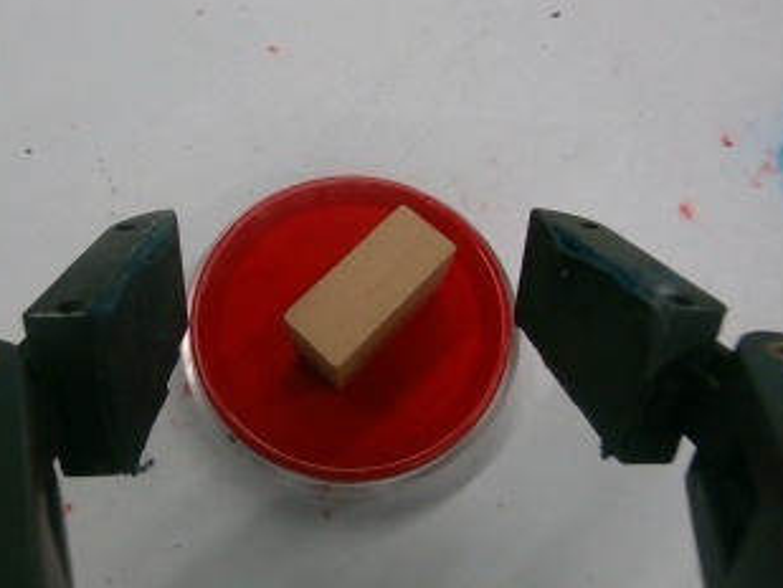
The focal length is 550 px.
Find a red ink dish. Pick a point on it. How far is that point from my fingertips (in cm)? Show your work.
Where the fingertips would meet: at (349, 260), depth ≈ 10.8 cm
Red ink dish: at (371, 432), depth ≈ 12.1 cm
Forward = object depth - fingertip depth = 12.1 - 10.8 = 1.3 cm
Right of the fingertips ≈ 0.6 cm
Down from the fingertips ≈ 3.7 cm
Total distance = √(forward² + right² + down²) = √(1.3² + 0.6² + 3.7²) = 4.0 cm
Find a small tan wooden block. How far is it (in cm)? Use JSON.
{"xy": [373, 290], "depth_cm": 10.9}
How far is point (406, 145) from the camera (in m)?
0.166
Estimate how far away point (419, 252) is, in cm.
11.2
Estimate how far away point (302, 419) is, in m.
0.123
